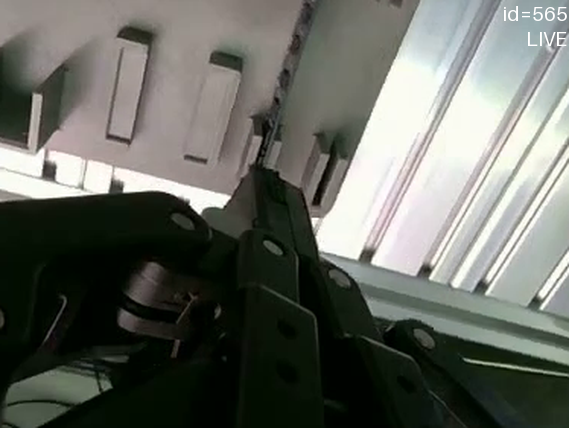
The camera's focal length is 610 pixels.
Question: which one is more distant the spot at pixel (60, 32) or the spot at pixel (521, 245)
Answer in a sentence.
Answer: As for the spot at pixel (60, 32) and the spot at pixel (521, 245), the farther away is the spot at pixel (521, 245).

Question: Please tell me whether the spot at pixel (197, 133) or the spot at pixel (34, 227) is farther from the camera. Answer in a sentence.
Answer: Of the spot at pixel (197, 133) and the spot at pixel (34, 227), the one farther from the camera is the spot at pixel (197, 133).

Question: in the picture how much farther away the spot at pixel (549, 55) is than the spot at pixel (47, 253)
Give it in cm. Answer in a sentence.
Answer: Depth-wise, the spot at pixel (549, 55) exceeds the spot at pixel (47, 253) by 23.8 cm.

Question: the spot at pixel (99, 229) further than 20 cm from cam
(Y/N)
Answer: N.

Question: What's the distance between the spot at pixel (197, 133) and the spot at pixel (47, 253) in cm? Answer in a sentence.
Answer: The 3D distance between the spot at pixel (197, 133) and the spot at pixel (47, 253) comes to 23.6 cm.

